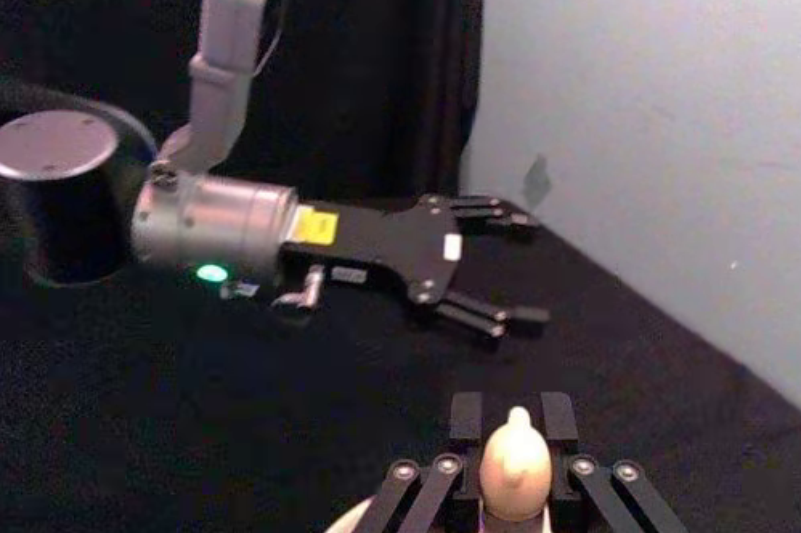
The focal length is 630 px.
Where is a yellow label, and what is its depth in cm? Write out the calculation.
Pixel: (315, 227)
Opposite edges: (295, 222), (336, 232)
Size in pixels = √((336 - 295)² + (232 - 222)²) = 42 px
True size ≈ 2.3 cm
Distance = focal length × true size / size in pixels = 630 × 2.3 / 42 = 34.5 cm
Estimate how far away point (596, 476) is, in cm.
13.4
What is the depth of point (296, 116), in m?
0.960
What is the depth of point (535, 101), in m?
0.827
